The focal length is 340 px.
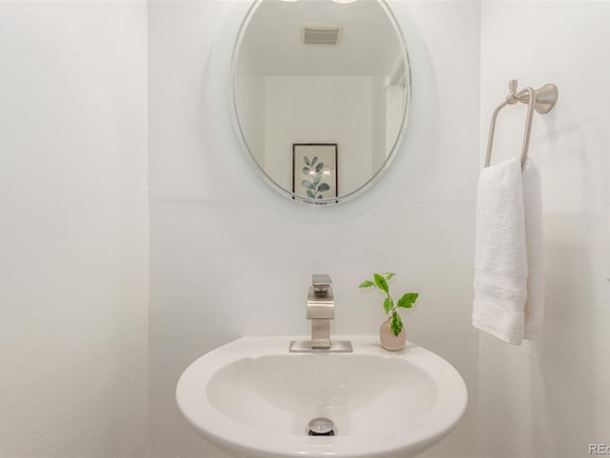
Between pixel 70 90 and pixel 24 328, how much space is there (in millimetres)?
449

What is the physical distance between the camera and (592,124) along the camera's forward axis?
0.59m

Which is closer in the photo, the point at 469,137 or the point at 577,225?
the point at 577,225

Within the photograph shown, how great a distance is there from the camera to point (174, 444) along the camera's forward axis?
953mm

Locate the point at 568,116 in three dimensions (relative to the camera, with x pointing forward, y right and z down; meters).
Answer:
(0.64, 0.51, -0.22)

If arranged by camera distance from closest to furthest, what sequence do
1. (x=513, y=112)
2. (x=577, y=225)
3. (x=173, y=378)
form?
(x=577, y=225), (x=513, y=112), (x=173, y=378)

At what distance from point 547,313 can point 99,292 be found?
97 centimetres

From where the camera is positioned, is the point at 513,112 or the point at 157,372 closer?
the point at 513,112

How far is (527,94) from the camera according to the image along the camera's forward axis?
0.69m

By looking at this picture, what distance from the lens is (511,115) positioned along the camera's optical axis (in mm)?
820

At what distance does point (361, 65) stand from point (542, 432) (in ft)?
3.20

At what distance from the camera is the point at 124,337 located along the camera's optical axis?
0.86 metres

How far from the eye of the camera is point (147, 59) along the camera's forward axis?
0.95 meters

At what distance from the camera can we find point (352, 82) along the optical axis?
0.93 metres

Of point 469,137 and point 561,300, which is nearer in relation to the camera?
point 561,300

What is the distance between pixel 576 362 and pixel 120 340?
3.23 ft

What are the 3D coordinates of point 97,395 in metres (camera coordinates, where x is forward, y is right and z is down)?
(0.77, -0.46, 0.37)

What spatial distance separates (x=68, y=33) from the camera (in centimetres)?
67

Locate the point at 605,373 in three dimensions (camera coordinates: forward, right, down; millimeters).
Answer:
(566, 513, 247)

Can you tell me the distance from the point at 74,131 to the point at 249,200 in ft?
1.35

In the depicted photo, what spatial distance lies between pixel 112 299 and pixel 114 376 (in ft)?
0.61

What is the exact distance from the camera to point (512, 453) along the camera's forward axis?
804 millimetres

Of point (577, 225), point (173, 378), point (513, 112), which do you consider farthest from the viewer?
point (173, 378)
